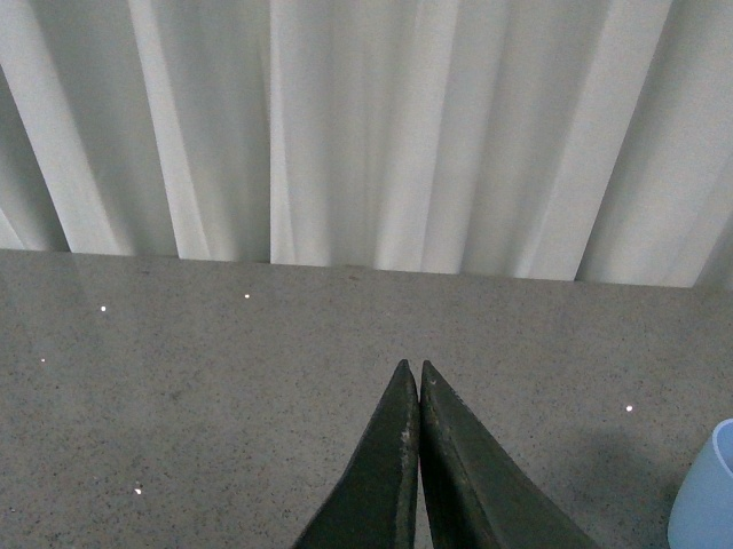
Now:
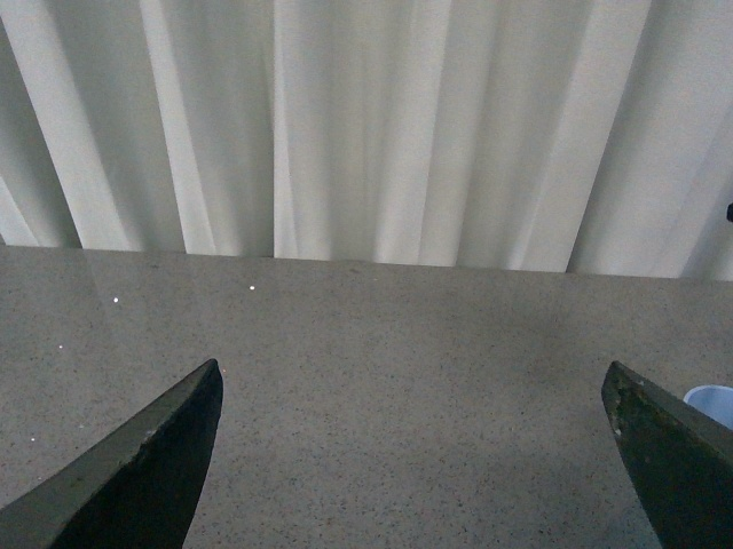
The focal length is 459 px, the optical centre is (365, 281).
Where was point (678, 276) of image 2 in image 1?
[693, 284]
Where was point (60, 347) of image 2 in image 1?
[42, 360]
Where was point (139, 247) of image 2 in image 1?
[129, 251]
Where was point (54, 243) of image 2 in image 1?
[41, 246]
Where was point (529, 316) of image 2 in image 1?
[537, 328]
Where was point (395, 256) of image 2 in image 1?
[397, 262]
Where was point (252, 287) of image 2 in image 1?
[247, 295]
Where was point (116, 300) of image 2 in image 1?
[103, 309]
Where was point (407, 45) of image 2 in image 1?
[411, 41]
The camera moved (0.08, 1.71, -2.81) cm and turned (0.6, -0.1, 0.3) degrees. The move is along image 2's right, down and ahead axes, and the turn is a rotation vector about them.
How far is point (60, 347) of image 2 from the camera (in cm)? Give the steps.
Match in image 1: (42, 360)
Lens distortion: small
Corrected for the turn = (42, 360) rotated by (-0.6, 0.1, -0.3) degrees = (43, 367)
Shift in y = 367 − 347 = 20 px
Pixels from centre = 367 − 281 = 86 px
Depth = (focal length × move down − pixels from centre × move ahead) / shift = (459 × 1.71 − 86 × (-2.81)) / 20 = (784.89 − (-241.66)) / 20 = 1026.55 / 20 = 51.3 cm
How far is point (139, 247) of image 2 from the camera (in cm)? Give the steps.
Match in image 1: (129, 251)
Lens distortion: small
Corrected for the turn = (129, 251) rotated by (-0.6, 0.1, -0.3) degrees = (130, 257)
Shift in y = 257 − 247 = 10 px
Pixels from centre = 257 − 281 = -24 px
Depth = (focal length × move down − pixels from centre × move ahead) / shift = (459 × 1.71 − (-24) × (-2.81)) / 10 = (784.89 − 67.44) / 10 = 717.45 / 10 = 71.7 cm
